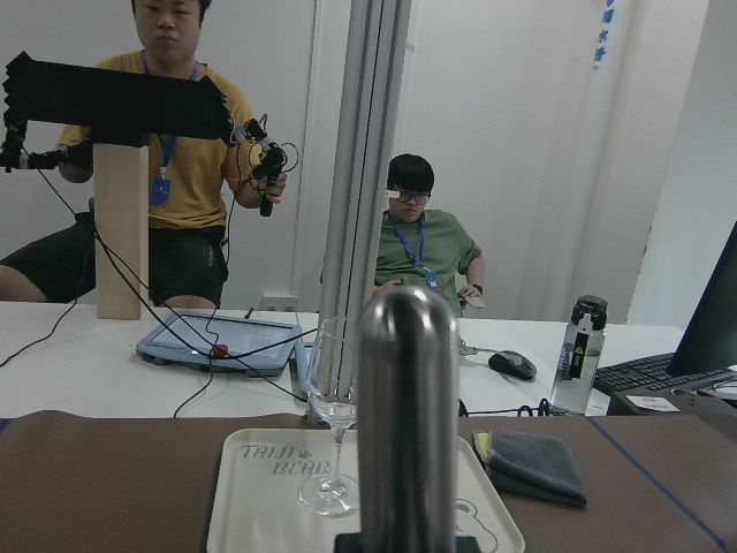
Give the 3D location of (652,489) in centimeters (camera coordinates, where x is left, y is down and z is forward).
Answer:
(-35.3, 26.1, 66.6)

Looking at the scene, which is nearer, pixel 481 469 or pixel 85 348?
pixel 481 469

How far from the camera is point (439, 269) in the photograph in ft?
6.995

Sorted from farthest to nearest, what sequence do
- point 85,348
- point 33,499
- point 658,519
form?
point 85,348 → point 658,519 → point 33,499

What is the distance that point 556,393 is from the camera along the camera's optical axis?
1027mm

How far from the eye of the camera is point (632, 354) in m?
1.403

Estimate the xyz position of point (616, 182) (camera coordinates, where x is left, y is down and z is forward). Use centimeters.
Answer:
(-108.3, -42.5, 234.3)

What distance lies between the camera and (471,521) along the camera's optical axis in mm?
568

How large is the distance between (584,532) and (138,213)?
106.6cm

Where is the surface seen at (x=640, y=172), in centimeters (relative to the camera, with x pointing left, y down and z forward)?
(-113.4, -44.8, 223.3)

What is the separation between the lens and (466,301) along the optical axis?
2.148m

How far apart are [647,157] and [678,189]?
179mm

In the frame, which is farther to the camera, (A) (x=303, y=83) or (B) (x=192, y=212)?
(A) (x=303, y=83)

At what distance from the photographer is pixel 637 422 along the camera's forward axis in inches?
32.71

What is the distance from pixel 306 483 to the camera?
59.4 centimetres

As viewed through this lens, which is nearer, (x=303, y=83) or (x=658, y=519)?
(x=658, y=519)

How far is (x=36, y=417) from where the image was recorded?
657mm

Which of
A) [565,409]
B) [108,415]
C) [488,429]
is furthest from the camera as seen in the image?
[565,409]

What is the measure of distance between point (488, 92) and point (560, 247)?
82.8cm

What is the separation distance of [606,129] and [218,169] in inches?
67.64

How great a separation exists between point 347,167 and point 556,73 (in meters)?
2.362

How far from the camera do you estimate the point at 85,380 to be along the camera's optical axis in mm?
967

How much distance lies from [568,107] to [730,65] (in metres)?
0.703
